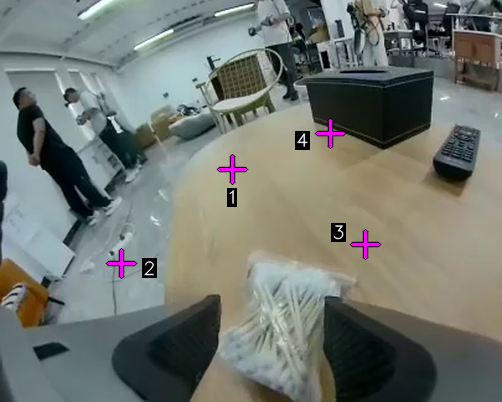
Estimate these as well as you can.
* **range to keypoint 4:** 0.33 meters
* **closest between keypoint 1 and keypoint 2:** keypoint 1
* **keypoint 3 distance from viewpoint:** 0.15 meters
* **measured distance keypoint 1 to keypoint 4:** 0.20 meters
